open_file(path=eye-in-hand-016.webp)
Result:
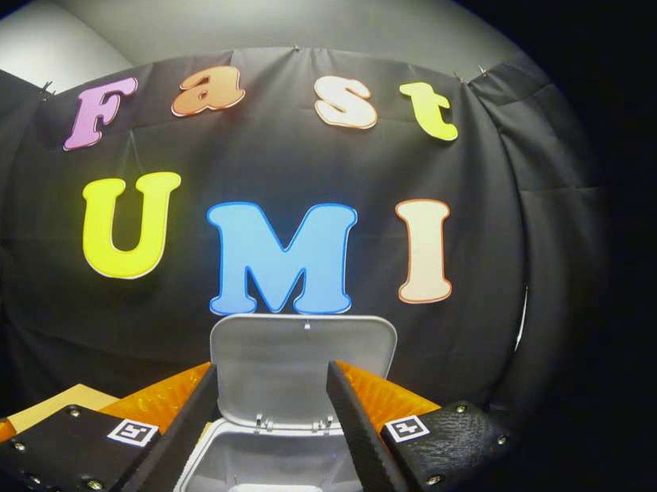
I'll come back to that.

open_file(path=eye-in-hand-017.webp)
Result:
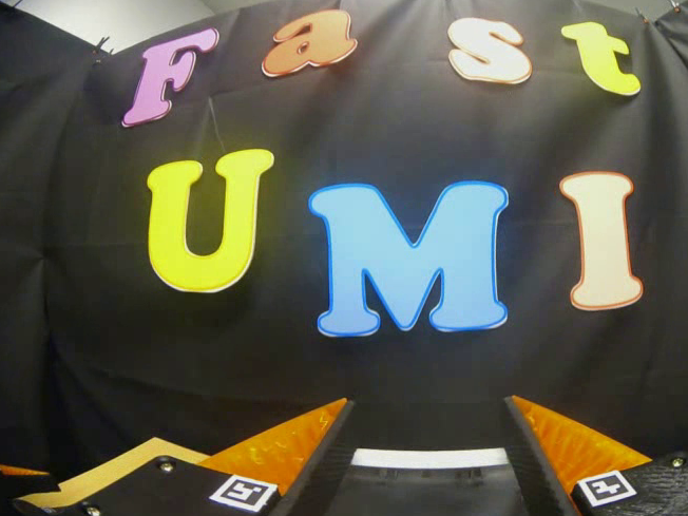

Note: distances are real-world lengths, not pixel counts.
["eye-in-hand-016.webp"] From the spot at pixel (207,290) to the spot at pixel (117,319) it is 277 millimetres.
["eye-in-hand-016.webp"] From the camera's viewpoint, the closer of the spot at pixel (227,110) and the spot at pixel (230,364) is the spot at pixel (230,364).
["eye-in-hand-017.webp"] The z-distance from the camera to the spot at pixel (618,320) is 447 millimetres.
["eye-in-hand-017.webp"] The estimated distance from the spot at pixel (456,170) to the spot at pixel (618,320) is 430 millimetres.
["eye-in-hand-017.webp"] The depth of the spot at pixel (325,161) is 590 millimetres.
